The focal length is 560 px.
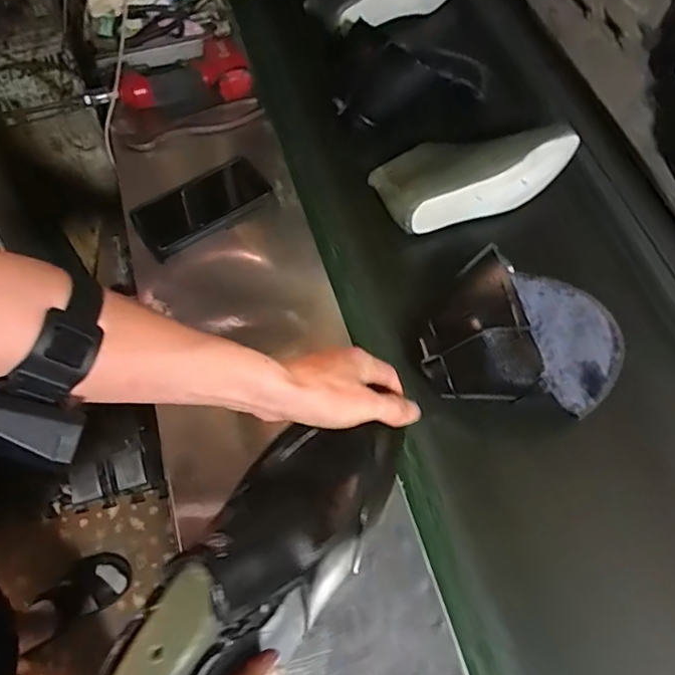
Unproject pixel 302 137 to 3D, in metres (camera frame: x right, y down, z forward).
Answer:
(-0.052, -0.293, 0.817)

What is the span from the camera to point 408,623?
19.97 inches

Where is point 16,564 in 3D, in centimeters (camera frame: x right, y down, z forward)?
(-73.3, 51.7, 123.5)

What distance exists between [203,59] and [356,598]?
2.514 feet

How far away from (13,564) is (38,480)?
192 millimetres

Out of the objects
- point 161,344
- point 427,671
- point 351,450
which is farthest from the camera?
point 427,671

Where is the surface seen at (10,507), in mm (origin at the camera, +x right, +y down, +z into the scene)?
(-791, 412, 1307)

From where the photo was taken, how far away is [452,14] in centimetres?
103.6

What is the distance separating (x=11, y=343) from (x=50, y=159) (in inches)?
46.42

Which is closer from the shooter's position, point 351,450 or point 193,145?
point 351,450

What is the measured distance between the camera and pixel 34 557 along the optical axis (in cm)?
124.8

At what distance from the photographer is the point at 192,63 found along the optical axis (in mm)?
827

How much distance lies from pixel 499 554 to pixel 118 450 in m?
1.012

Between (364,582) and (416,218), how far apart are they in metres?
0.422

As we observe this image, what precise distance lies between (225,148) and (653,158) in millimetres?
613

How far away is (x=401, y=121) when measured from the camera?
797mm

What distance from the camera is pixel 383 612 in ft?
1.681

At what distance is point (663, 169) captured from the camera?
32.03 inches

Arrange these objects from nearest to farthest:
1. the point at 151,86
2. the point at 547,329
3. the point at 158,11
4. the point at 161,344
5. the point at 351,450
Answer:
the point at 161,344 < the point at 351,450 < the point at 547,329 < the point at 151,86 < the point at 158,11

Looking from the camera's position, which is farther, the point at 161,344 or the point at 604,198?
the point at 604,198

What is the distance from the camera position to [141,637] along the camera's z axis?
35.0 centimetres

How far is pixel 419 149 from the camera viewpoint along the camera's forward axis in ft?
2.468

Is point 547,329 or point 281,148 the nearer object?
point 547,329
